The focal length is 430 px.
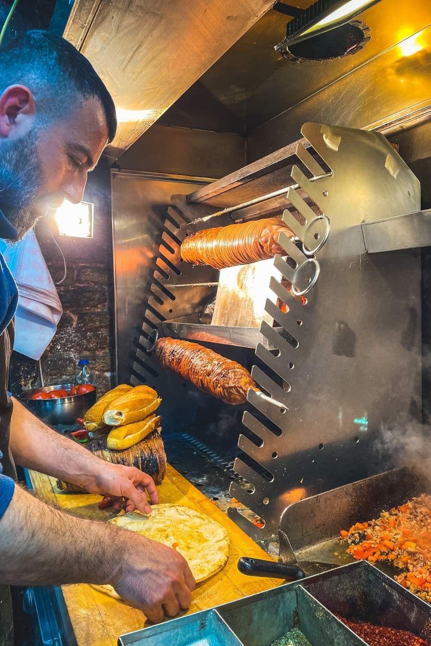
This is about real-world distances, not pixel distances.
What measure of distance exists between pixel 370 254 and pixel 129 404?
4.88ft

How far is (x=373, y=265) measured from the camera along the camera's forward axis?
2072mm

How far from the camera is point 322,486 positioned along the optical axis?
197 cm

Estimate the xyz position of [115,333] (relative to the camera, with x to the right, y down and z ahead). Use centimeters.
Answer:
(-79, 8, 340)

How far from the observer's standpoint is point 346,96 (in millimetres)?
2715

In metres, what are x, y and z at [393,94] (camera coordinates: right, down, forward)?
(1.00, -1.28, 2.40)

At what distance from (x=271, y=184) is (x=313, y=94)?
84 cm

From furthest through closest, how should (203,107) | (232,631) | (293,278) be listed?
(203,107) → (293,278) → (232,631)

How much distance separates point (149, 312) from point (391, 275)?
77.2 inches

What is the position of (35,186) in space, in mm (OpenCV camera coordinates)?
(-579, -440, 1377)

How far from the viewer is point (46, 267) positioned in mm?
3088

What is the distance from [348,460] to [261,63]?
97.9 inches

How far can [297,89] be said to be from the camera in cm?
305

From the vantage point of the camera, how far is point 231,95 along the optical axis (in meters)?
3.26

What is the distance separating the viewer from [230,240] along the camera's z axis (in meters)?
2.64

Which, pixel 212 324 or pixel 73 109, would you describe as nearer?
pixel 73 109

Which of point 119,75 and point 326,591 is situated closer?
point 326,591

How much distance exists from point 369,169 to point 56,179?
143 cm

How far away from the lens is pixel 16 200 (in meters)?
1.36

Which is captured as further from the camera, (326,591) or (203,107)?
(203,107)

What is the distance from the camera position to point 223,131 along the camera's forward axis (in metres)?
3.76

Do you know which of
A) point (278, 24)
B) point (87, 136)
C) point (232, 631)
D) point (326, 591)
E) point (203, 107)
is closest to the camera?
point (232, 631)

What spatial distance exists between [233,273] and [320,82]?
4.64 feet
